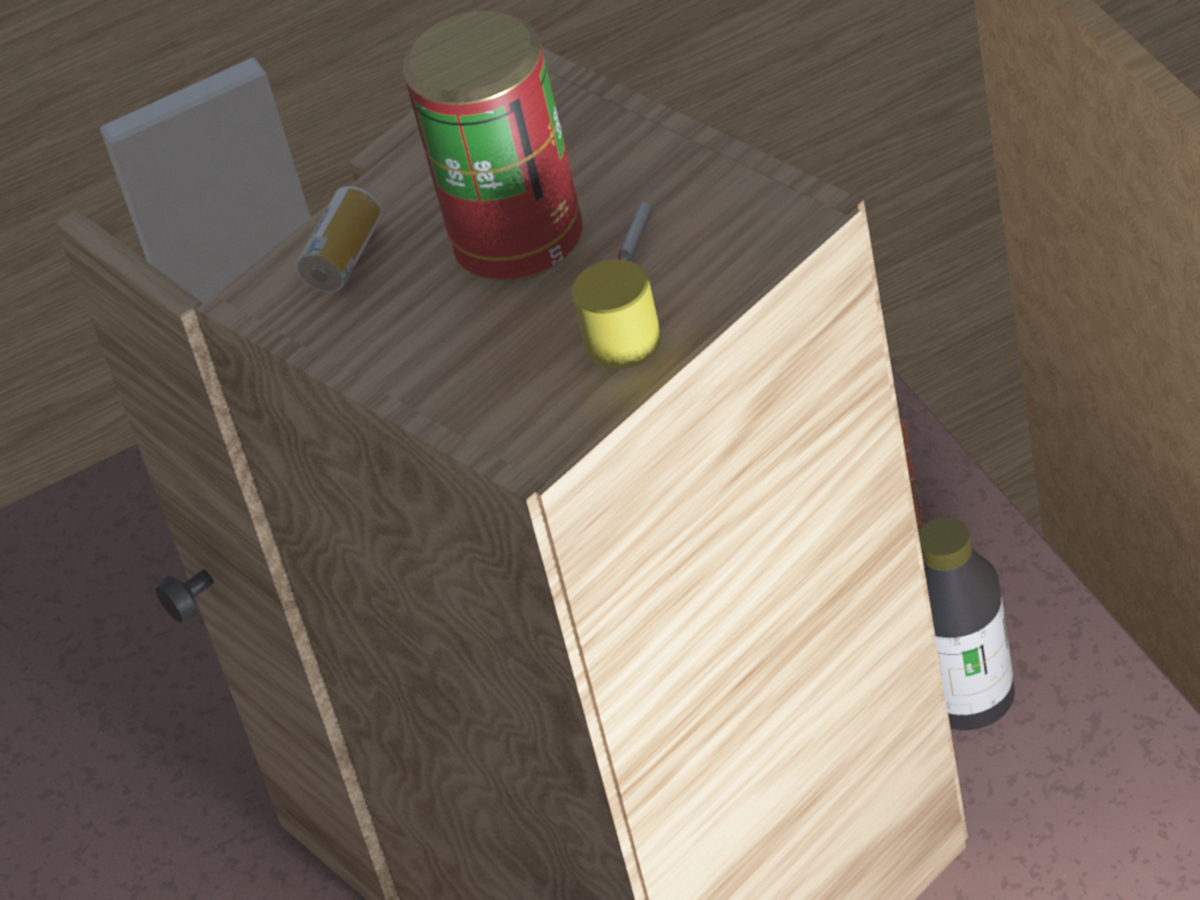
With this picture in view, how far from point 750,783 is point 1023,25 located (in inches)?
32.28

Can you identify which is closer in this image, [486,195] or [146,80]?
[486,195]

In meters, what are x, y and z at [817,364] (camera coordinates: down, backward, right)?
(-0.042, -1.799, 0.107)

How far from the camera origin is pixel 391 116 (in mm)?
4148

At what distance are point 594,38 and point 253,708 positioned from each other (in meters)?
2.165

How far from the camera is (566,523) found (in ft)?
5.571

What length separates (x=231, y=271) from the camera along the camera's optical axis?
3692 mm

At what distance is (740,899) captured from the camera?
1958 mm

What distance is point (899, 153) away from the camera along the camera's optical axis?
12.970ft

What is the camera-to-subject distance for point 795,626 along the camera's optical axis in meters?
1.885

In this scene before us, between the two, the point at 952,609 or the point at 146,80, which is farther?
the point at 146,80

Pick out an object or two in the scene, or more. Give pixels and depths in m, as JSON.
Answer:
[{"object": "cylinder", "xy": [616, 314], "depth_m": 1.697}, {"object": "can", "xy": [494, 144], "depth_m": 1.713}]

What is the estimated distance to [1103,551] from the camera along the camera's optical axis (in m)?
2.894

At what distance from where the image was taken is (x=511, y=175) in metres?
1.728

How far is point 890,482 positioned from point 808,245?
184 millimetres

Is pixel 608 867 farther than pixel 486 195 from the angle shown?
Yes

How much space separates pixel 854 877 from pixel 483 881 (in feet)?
0.680

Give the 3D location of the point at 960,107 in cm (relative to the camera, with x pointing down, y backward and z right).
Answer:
(-37.4, -398.9, 39.4)
